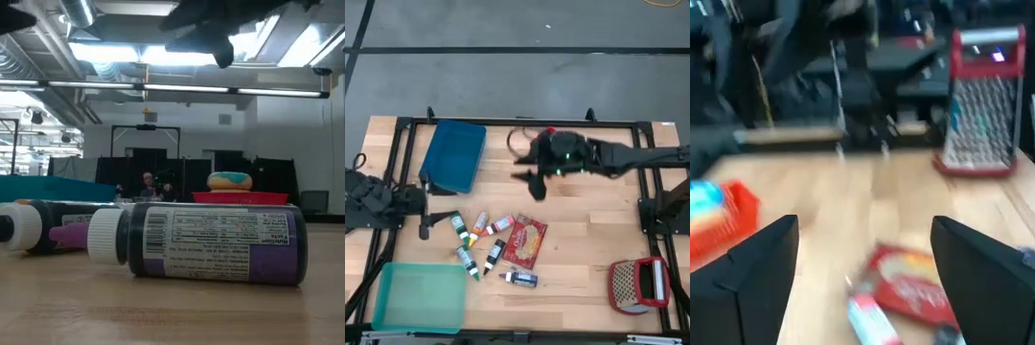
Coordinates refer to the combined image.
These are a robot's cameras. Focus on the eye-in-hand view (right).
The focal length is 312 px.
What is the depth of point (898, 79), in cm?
105.2
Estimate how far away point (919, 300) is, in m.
0.35
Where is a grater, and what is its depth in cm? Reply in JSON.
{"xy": [982, 106], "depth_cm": 54.9}
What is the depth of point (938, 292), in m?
0.35
